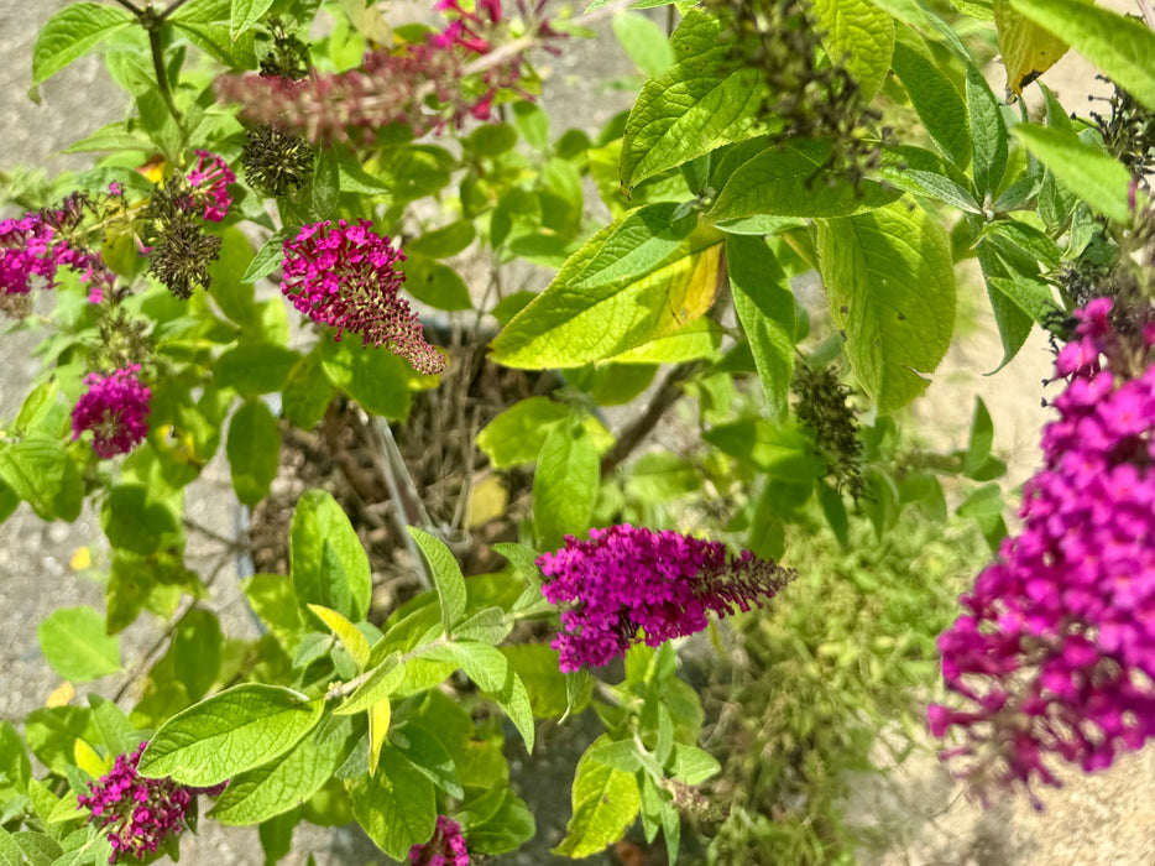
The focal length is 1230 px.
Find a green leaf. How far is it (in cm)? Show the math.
Pixel: (617, 292)
Edges: (498, 361), (721, 235)
Apparent span = √((721 − 498)² + (361 − 235)²) = 256 px
Real span ≈ 8.5 cm
Depth = focal length × real span ÷ apparent span = 1230 × 8.5 ÷ 256 = 40.8 cm
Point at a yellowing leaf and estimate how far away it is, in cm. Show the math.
Pixel: (377, 731)
Edges: (370, 775), (383, 698)
Apparent span = √((383 − 370)² + (775 − 698)²) = 78 px
Real span ≈ 2.6 cm
Depth = focal length × real span ÷ apparent span = 1230 × 2.6 ÷ 78 = 41.0 cm
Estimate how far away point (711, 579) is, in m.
0.416
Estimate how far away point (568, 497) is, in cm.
49.0
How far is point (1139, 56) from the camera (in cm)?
29.5
